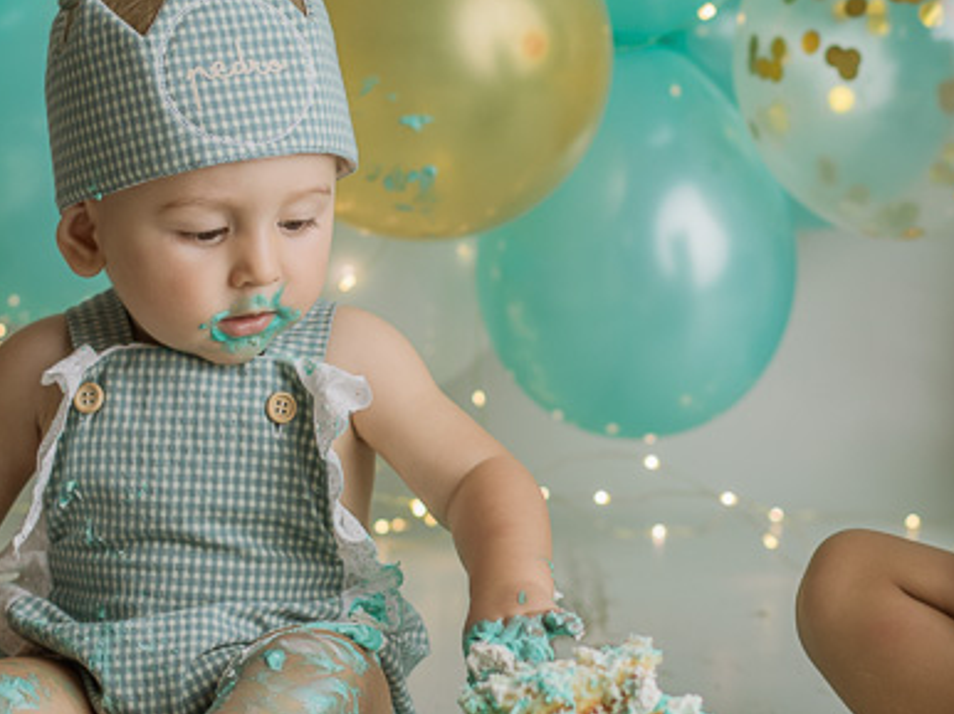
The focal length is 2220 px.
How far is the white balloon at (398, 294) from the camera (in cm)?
279.9
